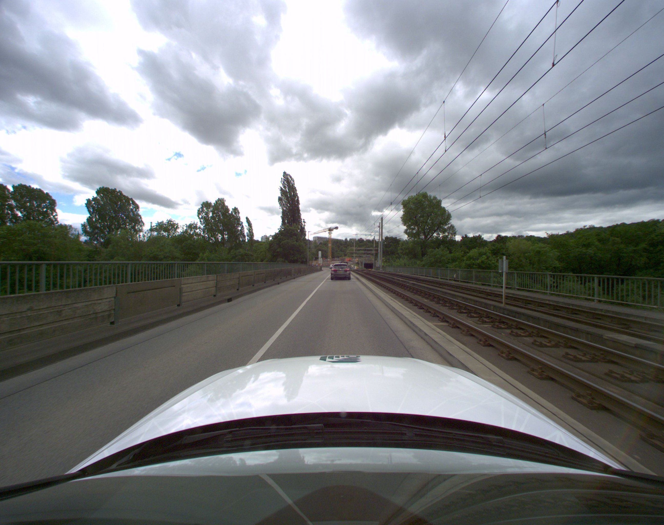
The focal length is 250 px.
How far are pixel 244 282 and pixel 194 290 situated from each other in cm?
421

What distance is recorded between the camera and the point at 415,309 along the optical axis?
811 centimetres

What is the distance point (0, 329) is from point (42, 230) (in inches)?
3316

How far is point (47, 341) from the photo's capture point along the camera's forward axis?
4.15 m

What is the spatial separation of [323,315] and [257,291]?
694cm

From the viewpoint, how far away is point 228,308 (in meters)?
8.20

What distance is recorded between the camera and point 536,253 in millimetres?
58335

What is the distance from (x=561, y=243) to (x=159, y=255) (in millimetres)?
100426

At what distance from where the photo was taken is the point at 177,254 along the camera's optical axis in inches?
2428

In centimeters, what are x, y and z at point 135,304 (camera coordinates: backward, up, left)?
(-568, -98, 460)

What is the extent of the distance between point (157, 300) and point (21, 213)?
328 feet

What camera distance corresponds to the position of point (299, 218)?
72.6 metres

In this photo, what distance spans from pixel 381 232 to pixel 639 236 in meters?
60.6

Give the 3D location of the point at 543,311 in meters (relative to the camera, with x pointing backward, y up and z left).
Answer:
(-7.34, -1.46, -6.12)

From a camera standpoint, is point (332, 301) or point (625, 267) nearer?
point (332, 301)

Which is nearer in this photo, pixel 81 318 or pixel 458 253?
pixel 81 318

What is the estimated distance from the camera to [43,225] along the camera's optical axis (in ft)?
192

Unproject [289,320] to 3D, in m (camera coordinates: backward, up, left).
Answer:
(-6.54, -1.54, 1.24)

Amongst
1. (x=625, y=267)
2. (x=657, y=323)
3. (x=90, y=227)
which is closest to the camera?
(x=657, y=323)

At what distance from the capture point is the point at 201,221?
66.6 metres

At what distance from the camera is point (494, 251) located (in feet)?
212

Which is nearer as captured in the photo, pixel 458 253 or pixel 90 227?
pixel 458 253

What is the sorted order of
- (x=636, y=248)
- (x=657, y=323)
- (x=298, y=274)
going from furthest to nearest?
(x=636, y=248)
(x=298, y=274)
(x=657, y=323)
